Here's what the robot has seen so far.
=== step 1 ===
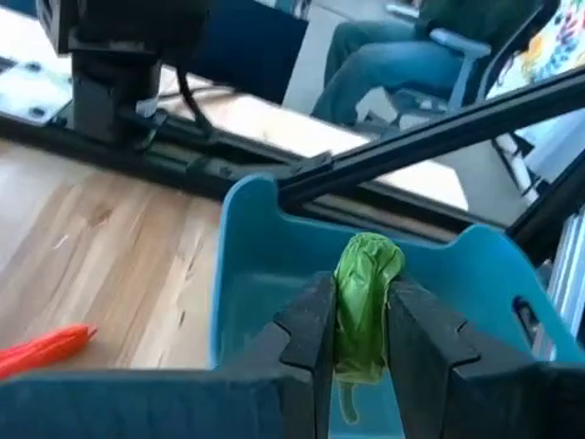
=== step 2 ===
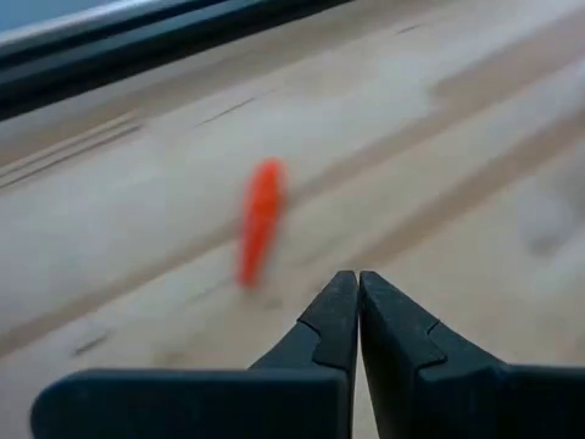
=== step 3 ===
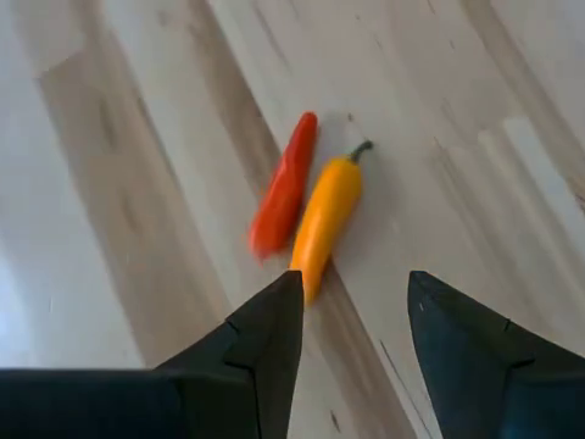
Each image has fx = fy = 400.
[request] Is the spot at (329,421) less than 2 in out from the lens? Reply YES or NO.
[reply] NO
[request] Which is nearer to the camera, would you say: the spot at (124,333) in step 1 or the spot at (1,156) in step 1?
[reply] the spot at (124,333) in step 1
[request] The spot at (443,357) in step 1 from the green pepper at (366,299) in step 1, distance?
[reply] approximately 1.4 in
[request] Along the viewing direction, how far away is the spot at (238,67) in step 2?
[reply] approximately 8.2 in
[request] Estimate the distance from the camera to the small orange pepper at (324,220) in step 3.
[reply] approximately 5.6 in
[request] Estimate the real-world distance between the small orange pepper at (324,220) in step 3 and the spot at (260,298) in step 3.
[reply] approximately 2.4 in
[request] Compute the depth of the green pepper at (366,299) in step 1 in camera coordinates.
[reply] approximately 3.7 in
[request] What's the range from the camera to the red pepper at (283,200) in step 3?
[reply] approximately 6.0 in
